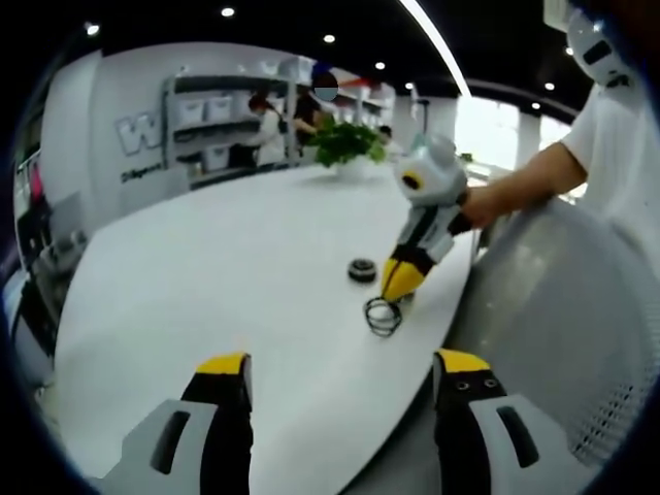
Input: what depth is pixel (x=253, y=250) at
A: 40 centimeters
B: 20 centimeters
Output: A
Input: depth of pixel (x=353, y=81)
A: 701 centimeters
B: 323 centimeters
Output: B
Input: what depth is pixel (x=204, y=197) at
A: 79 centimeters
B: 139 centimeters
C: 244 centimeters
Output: A
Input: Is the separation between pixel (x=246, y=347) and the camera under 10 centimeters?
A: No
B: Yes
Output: A
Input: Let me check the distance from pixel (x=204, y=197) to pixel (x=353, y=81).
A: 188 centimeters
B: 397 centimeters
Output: B
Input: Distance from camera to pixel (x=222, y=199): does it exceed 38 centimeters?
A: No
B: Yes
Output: B
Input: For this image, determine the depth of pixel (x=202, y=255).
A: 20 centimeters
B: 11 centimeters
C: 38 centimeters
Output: C
